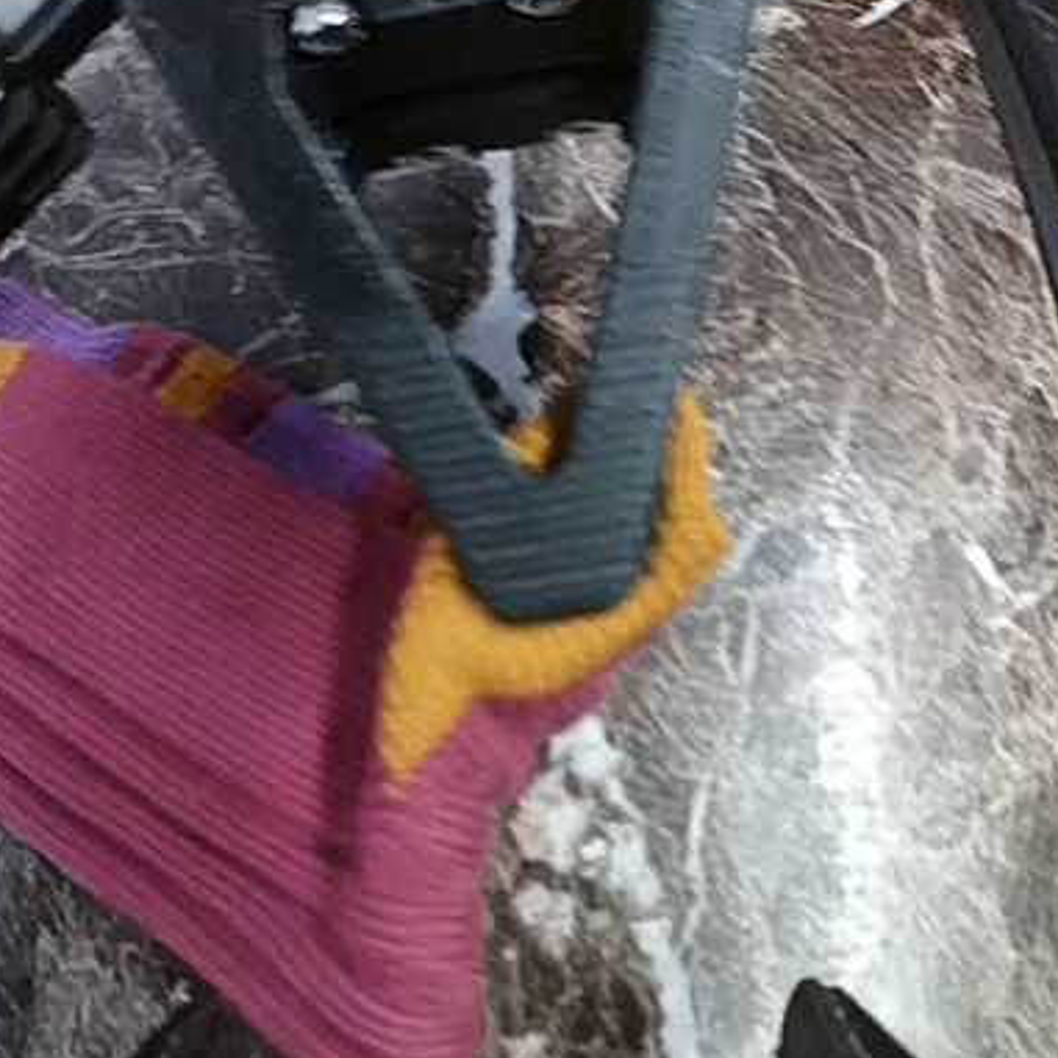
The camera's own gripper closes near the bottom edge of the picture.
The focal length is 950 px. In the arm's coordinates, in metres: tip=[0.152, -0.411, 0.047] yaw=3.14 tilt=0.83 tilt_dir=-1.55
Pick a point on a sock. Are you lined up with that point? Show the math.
Sock: pixel (162, 651)
Where the gripper would land if it went straight down: (519, 1012)
Gap right in the image ≈ -0.051 m
Gap up in the image ≈ 0.051 m
Image right, in the arm's axes = (cos(yaw), sin(yaw)) = (cos(3.14), sin(3.14)) = (-1.000, 0.002)
Image up, in the arm's axes = (-sin(yaw), cos(yaw)) = (-0.002, -1.000)
Move = gap right · image right + gap up · image up = -0.051 · (-1.000, 0.002) + 0.051 · (-0.002, -1.000) = (0.051, -0.051) m
New position = tip + move = (0.152, -0.411) + (0.051, -0.051) = (0.203, -0.462) m
Length of the move = √(0.051² + (-0.051)²) = 0.072 m
Lined up (within 0.02 m)? 0.072 ≥ 0.02, so no
